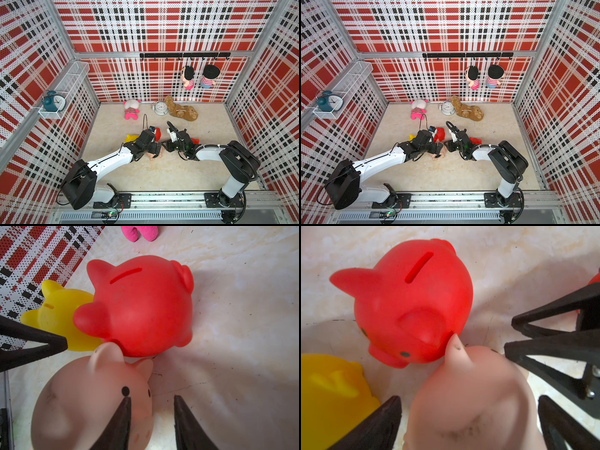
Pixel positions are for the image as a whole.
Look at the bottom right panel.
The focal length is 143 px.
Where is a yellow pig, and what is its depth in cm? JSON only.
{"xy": [313, 394], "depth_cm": 9.8}
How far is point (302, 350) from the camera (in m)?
0.177
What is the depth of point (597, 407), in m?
0.096
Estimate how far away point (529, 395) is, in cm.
10.3
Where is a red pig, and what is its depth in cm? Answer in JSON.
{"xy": [417, 301], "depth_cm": 10.3}
